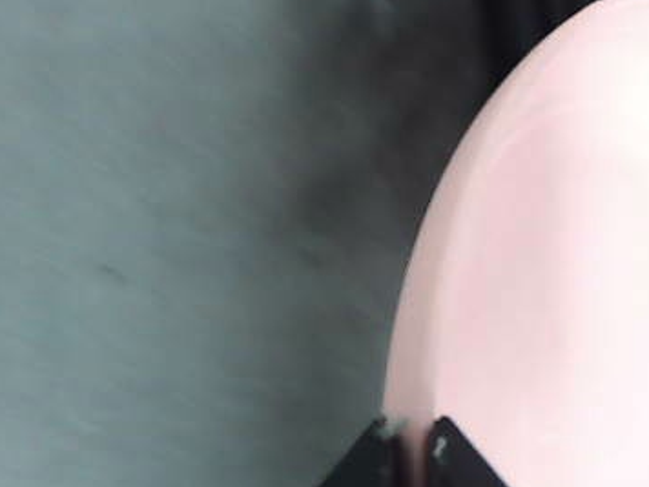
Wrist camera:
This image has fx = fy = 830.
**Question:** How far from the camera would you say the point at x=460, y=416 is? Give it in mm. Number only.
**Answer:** 166

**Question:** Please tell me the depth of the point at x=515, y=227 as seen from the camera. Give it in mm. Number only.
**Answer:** 184

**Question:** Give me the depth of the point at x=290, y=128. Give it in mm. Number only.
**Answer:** 326

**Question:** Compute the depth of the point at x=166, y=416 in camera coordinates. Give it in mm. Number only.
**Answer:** 312

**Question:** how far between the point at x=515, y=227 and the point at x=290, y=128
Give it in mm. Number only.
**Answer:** 158

